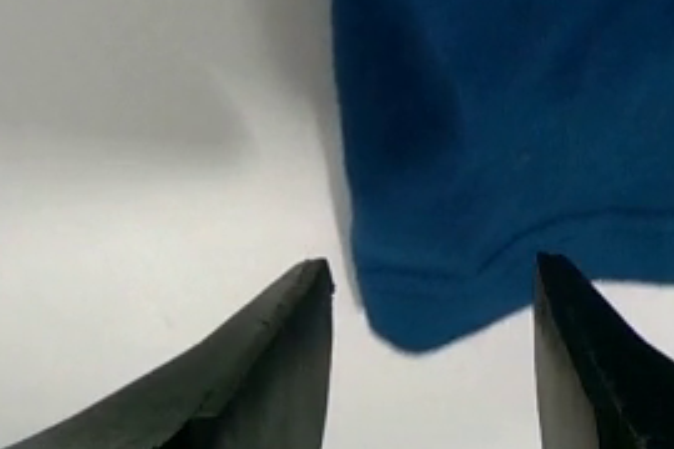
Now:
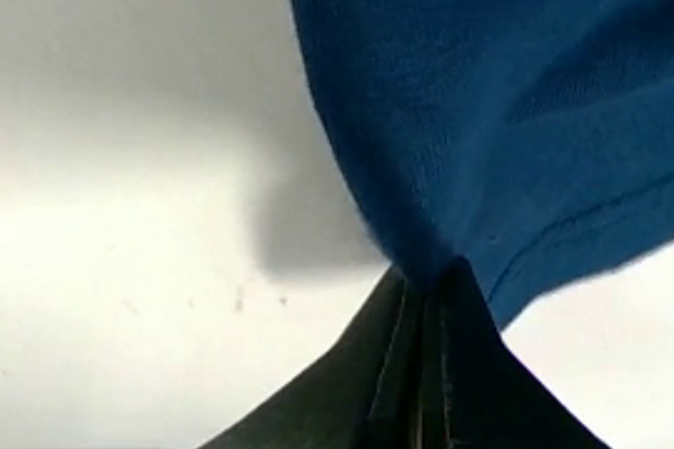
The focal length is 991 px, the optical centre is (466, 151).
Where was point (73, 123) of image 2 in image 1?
[148, 110]
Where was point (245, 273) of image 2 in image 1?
hidden
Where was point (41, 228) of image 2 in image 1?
[97, 228]
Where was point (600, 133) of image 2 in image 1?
[673, 141]
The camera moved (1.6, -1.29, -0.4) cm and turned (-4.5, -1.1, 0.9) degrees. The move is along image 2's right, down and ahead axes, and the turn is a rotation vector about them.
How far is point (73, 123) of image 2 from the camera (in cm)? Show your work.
In image 1: (148, 110)
Lens distortion: small
Corrected for the turn = (148, 110) rotated by (4.5, 1.1, -0.9) degrees = (166, 37)
Shift in x = 166 - 73 = 93 px
Pixels from centre = 166 - 466 = -300 px
Depth = (focal length * move right - pixels from centre * move ahead) / shift = (991 * 1.6 - (-300) * (-0.4)) / 93 = (1585.6 - 120) / 93 = 1465.6 / 93 = 15.8 cm
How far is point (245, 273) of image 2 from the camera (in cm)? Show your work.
In image 1: hidden, so can't triangulate
Depth by eye ≈ 20.4 cm
